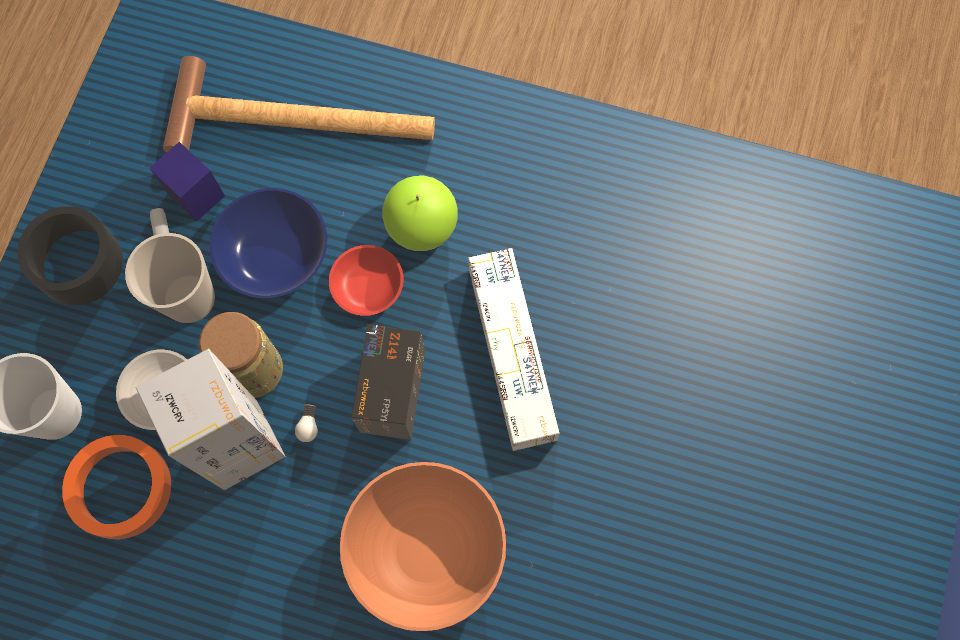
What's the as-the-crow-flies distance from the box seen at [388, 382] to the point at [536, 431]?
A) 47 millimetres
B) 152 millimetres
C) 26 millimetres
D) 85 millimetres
B
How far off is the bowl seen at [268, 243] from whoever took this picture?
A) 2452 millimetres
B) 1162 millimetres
B
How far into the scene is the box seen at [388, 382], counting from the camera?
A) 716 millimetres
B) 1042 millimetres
B
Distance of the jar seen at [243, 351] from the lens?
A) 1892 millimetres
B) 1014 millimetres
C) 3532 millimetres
B
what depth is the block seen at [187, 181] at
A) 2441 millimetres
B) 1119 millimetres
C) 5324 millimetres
B
